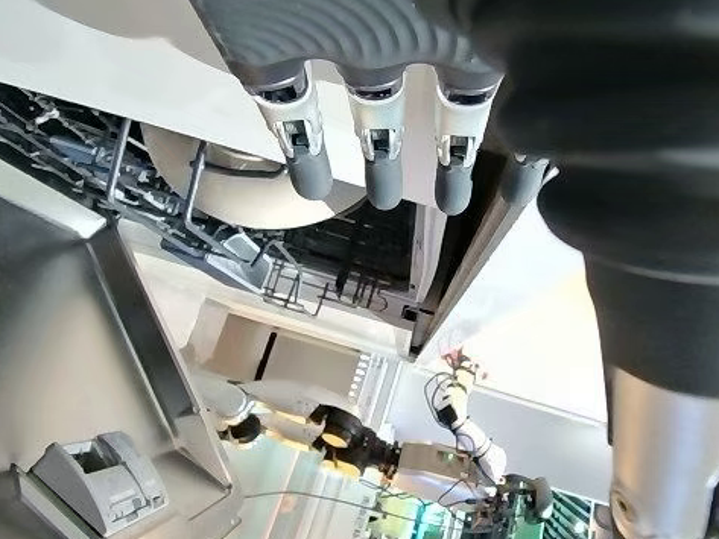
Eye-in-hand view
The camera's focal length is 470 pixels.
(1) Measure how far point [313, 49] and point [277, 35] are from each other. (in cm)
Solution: around 0.7 cm
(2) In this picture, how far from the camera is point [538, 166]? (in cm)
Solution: around 16.7 cm
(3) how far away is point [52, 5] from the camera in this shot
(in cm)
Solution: around 22.7 cm
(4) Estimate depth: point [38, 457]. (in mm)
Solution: around 363 mm
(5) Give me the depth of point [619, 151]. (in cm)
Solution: around 6.4 cm
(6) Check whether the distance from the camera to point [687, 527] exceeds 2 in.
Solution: yes
